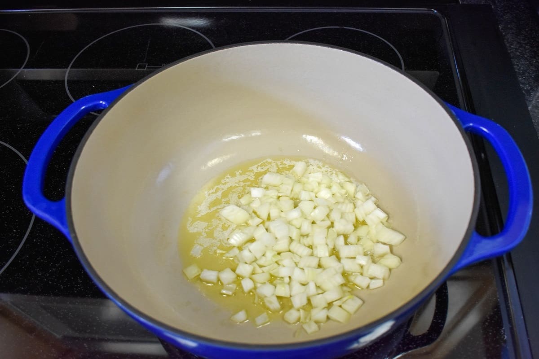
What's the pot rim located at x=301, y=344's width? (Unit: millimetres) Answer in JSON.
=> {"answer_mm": 245}
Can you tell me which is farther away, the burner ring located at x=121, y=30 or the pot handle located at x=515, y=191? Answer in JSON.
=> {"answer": "burner ring"}
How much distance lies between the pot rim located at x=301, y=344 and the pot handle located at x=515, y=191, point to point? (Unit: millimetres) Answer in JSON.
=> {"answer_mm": 178}
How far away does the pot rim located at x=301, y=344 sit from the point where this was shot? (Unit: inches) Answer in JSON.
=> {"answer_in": 15.1}
